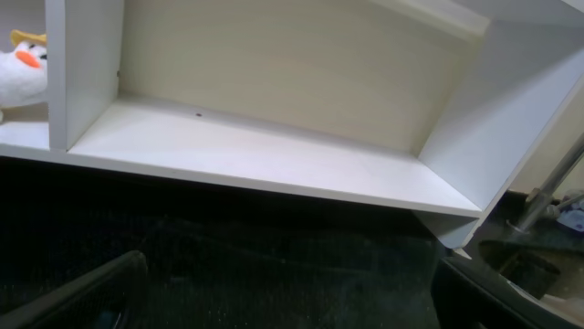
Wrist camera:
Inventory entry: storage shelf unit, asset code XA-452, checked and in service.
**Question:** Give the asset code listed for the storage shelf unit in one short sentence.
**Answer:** The asset code is XA-452.

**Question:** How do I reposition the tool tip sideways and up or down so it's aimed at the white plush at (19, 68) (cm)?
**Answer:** 23.7 cm left; 2.8 cm up.

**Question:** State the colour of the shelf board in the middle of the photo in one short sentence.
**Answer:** The shelf board is white.

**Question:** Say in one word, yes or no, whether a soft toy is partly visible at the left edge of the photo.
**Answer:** Yes

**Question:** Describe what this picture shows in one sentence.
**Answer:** A mostly empty shelf unit sits above a dark area, with part of a stuffed toy in the left compartment and dark gripper fingers at the bottom corners.

